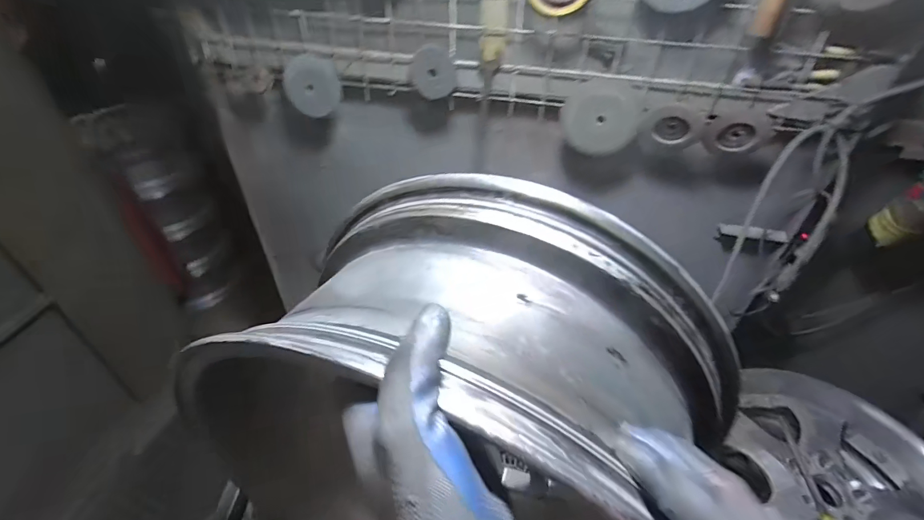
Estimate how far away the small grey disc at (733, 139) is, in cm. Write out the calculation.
Opposite edges: (715, 137), (757, 137)
Physical span ≈ 6.9 cm
Span in the image = 757 − 715 = 42 px
Focal length ≈ 420 px
Depth = focal length × physical span ÷ span in the image = 420 × 6.9 ÷ 42 = 69.0 cm
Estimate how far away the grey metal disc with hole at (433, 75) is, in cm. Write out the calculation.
Opposite edges: (432, 44), (432, 100)
Physical span ≈ 9.6 cm
Span in the image = 100 − 44 = 56 px
Depth = focal length × physical span ÷ span in the image = 420 × 9.6 ÷ 56 = 72.0 cm
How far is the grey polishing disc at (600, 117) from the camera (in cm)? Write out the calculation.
Opposite edges: (559, 112), (641, 112)
Physical span ≈ 13.7 cm
Span in the image = 641 − 559 = 82 px
Depth = focal length × physical span ÷ span in the image = 420 × 13.7 ÷ 82 = 70.2 cm
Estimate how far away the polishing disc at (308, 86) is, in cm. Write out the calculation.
Opposite edges: (312, 54), (312, 118)
Physical span ≈ 11.7 cm
Span in the image = 118 − 54 = 64 px
Depth = focal length × physical span ÷ span in the image = 420 × 11.7 ÷ 64 = 76.8 cm
